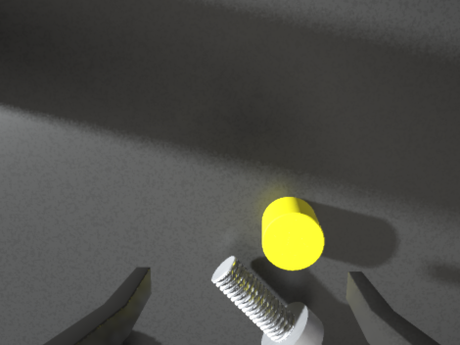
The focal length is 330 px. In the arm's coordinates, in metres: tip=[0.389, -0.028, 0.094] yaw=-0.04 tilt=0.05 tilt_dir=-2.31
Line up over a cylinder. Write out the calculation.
Cylinder: at (292, 234)
Spot straight below the gripper: (254, 209)
Offset right in the image ≈ 0.021 m
Offset up in the image ≈ -0.003 m
Image right, in the arm's axes = (cos(yaw), sin(yaw)) = (cos(-0.04), sin(-0.04)) = (0.999, -0.040)
Image up, in the arm's axes = (-sin(yaw), cos(yaw)) = (0.040, 0.999)
Move = offset right * image right + offset up * image up = 0.021 * (0.999, -0.040) + (-0.003) * (0.040, 0.999) = (0.021, -0.004) m
Target = tip + move = (0.389, -0.028) + (0.021, -0.004) = (0.410, -0.032) m
Distance to move = sqrt(0.021^2 + (-0.004)^2) = 0.021 m
Lined up before moving (within 0.02 m)? 0.021 >= 0.02, so no
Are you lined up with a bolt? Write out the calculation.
Bolt: at (270, 314)
Spot straight below the gripper: (254, 209)
Offset right in the image ≈ 0.011 m
Offset up in the image ≈ -0.055 m
Image right, in the arm's axes = (cos(yaw), sin(yaw)) = (cos(-0.04), sin(-0.04)) = (0.999, -0.040)
Image up, in the arm's axes = (-sin(yaw), cos(yaw)) = (0.040, 0.999)
Move = offset right * image right + offset up * image up = 0.011 * (0.999, -0.040) + (-0.055) * (0.040, 0.999) = (0.009, -0.055) m
Target = tip + move = (0.389, -0.028) + (0.009, -0.055) = (0.398, -0.083) m
Distance to move = sqrt(0.009^2 + (-0.055)^2) = 0.056 m
Lined up (within 0.02 m)? 0.056 >= 0.02, so no
